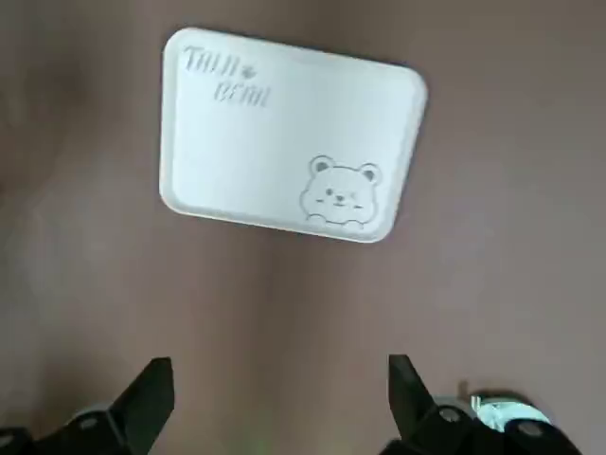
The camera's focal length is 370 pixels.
<question>check: width of the bear drawing < 16 cm? Yes or no?</question>
<answer>Yes.</answer>
